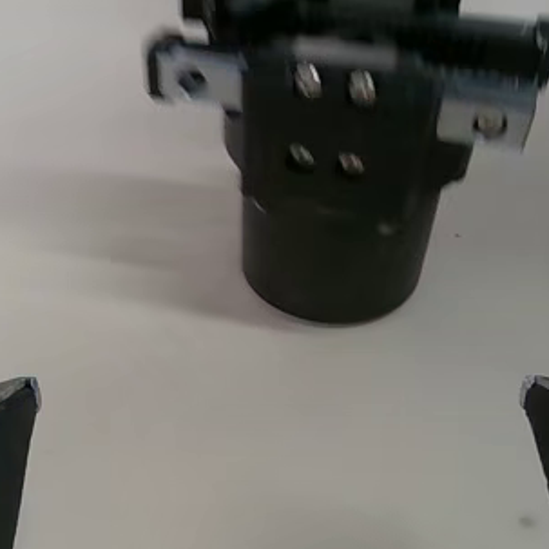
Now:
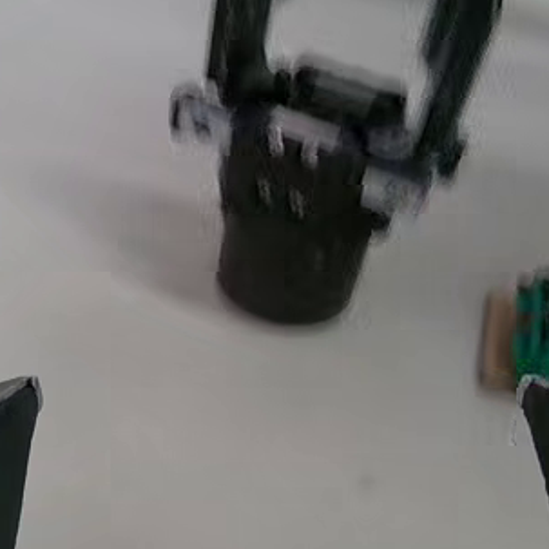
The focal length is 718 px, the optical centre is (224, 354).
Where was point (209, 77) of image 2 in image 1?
[188, 14]
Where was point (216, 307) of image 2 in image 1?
[250, 316]
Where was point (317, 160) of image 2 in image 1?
[374, 89]
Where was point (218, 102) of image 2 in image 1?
[208, 41]
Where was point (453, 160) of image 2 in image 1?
out of view
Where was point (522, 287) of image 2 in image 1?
out of view
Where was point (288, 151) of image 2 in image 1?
[324, 91]
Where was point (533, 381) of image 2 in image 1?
on the gripper
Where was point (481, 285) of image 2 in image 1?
out of view
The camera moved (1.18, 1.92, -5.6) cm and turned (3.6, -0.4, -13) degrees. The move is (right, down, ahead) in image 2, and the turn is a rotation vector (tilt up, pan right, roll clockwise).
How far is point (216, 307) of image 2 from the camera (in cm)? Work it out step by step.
Match in image 1: (250, 316)
Lens distortion: small
With the camera's turn undone = (250, 316) rotated by (-3.6, 0.4, 13) degrees = (258, 368)
Parallax in y = 368 - 307 = 61 px
Pixels from centre = 368 - 354 = 14 px
Depth = (focal length · move down - pixels from centre · move ahead) / parallax = (718 · 1.92 - 14 · (-5.6)) / 61 = (1378.56 - (-78.4)) / 61 = 1456.96 / 61 = 23.9 cm
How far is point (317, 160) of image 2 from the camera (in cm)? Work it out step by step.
Match in image 1: (374, 89)
Lens distortion: small
With the camera's turn undone = (374, 89) rotated by (-3.6, 0.4, 13) degrees = (426, 178)
Parallax in x = 426 - 317 = 109 px
Pixels from centre = 426 - 224 = 202 px
Depth = (focal length · move right - pixels from centre · move ahead) / parallax = (718 · 1.18 - 202 · (-5.6)) / 109 = (847.24 - (-1131.2)) / 109 = 1978.44 / 109 = 18.2 cm
